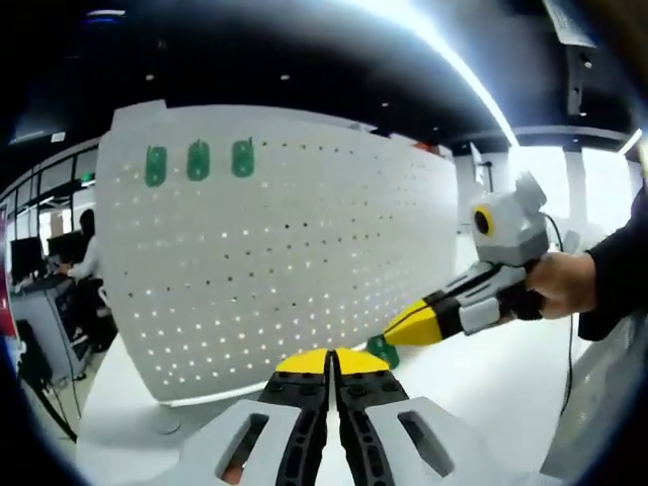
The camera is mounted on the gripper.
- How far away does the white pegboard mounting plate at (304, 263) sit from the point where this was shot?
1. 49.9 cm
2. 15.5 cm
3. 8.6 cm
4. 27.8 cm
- 4
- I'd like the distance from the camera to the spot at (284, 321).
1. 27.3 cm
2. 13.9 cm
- 1
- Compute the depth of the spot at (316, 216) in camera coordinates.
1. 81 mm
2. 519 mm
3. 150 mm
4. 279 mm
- 4
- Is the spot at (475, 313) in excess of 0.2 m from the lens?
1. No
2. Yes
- 1
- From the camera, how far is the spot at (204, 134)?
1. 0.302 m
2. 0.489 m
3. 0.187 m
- 3
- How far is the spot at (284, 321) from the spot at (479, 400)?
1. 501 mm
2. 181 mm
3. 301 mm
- 3
